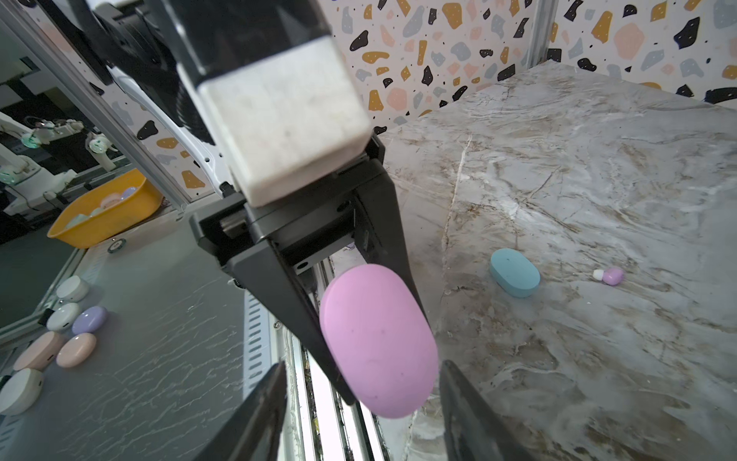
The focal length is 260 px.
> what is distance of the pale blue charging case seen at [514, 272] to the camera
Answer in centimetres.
Somewhere near 30.9 cm.
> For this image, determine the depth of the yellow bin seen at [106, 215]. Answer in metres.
Its depth is about 0.600 m.
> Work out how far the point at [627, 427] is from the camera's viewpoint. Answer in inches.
Approximately 8.8 in.
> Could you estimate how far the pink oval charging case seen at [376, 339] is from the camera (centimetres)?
Somewhere near 10.2 cm.
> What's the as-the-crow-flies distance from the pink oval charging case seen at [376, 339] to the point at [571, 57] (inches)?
Just about 34.6 in.
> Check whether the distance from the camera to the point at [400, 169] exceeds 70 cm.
No.
